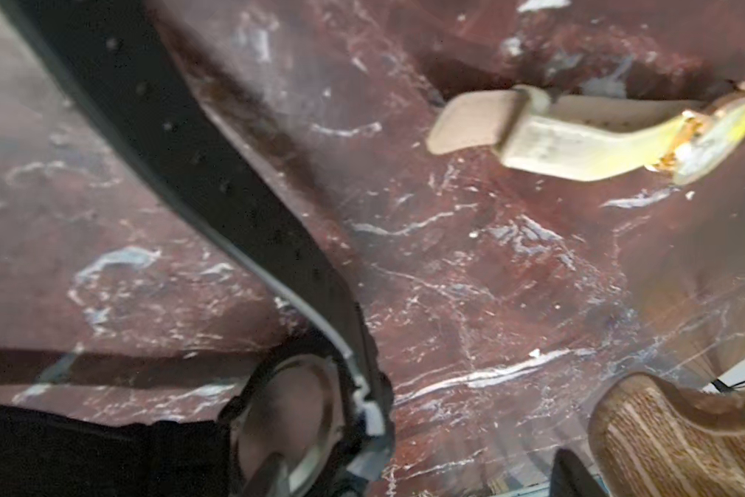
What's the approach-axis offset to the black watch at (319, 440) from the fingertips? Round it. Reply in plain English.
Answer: About 2 centimetres along the axis.
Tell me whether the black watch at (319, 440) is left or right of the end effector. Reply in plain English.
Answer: The black watch at (319, 440)? left.
